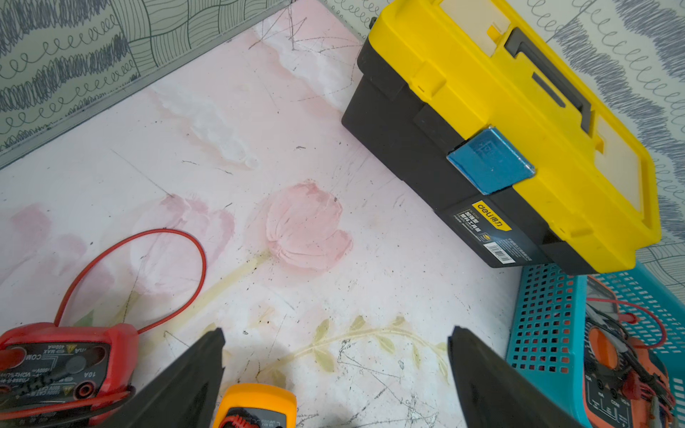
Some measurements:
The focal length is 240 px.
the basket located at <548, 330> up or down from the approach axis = Down
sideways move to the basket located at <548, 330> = Right: 26.5 cm
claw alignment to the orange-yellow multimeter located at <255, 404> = Left: 6.7 cm, down: 13.2 cm
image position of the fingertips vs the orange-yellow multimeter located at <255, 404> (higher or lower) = Higher
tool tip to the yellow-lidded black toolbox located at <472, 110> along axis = 18.3 cm
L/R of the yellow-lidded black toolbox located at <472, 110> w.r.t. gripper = Right
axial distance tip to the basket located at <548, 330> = 14.2 cm
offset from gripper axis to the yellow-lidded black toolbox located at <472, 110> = Right: 12.9 cm, up: 6.2 cm
